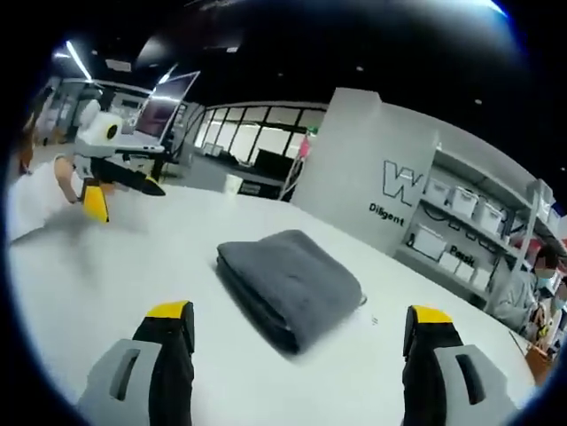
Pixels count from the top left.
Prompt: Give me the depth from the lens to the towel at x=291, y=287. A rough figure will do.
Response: roughly 0.2 meters

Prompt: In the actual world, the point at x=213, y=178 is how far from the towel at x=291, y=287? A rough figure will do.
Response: roughly 2.2 meters

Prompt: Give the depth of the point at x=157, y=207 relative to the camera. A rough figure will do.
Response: roughly 0.4 meters

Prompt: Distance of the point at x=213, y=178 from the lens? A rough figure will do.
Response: roughly 2.1 meters

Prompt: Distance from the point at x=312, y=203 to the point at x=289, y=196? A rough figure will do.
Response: roughly 0.4 meters

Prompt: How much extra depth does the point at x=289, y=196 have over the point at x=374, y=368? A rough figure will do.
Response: roughly 2.8 meters

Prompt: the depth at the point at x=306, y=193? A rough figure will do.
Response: roughly 2.8 meters

